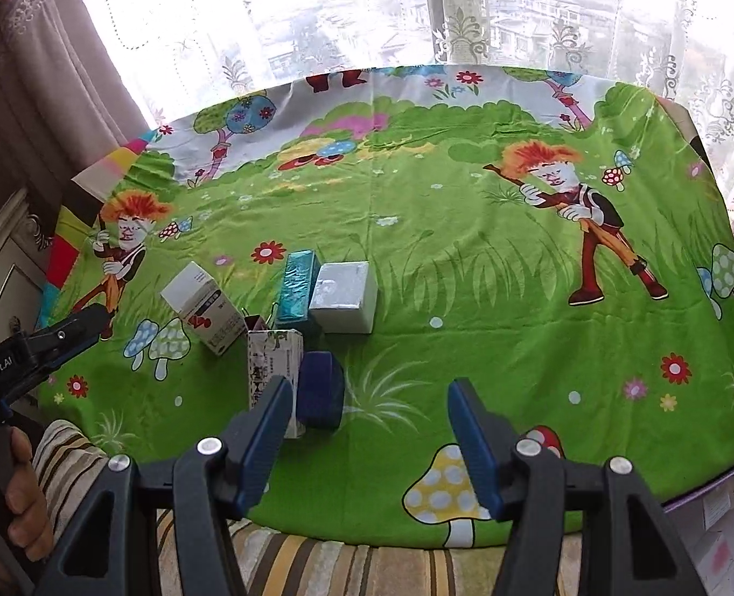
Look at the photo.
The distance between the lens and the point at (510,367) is 8.6 in.
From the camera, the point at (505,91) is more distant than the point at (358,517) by 9.7 in.
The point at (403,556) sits 6.0 in from the camera.
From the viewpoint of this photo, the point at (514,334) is 9.1 in away.
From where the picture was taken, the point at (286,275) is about 10.6 in away.
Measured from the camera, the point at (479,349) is 9.1 in away.
